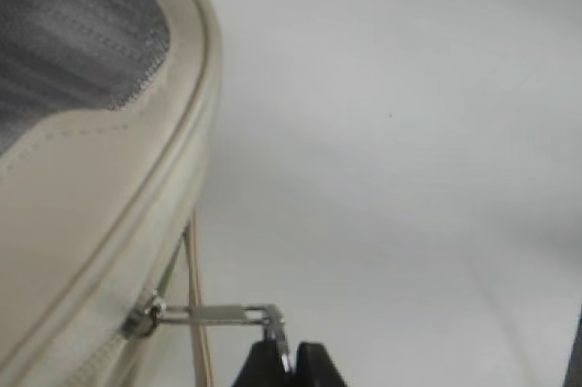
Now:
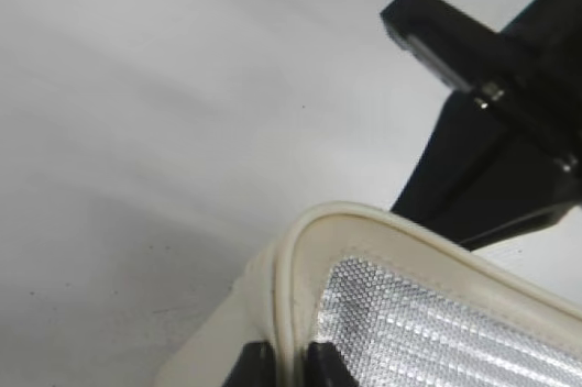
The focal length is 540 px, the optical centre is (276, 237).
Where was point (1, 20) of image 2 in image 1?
out of view
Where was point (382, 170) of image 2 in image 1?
[228, 20]
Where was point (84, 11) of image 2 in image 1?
out of view
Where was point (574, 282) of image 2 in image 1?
[445, 144]
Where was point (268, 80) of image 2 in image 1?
out of view
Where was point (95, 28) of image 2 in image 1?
out of view
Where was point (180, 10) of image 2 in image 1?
out of view
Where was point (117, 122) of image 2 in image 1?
out of view
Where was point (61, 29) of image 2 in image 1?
out of view
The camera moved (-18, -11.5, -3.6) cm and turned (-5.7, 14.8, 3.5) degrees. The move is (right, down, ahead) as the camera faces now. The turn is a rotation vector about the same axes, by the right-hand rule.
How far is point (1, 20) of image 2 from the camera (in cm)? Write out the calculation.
Match in image 1: out of view, so can't triangulate
Depth ≈ 27.8 cm
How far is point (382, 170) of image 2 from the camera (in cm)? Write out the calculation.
Match in image 1: (228, 20)
Lens distortion: small
With the camera's turn undone = (228, 20) rotated by (5.7, -14.8, -3.5) degrees = (58, -54)
Parallax in x = 58 - 382 = -324 px
Pixels from centre = 58 - 276 = -218 px
Depth = (focal length * move right - pixels from centre * move ahead) / parallax = (540 * (-18) - (-218) * (-3.6)) / (-324) = (-9720 - 784.8) / (-324) = -10504.8 / (-324) = 32.4 cm
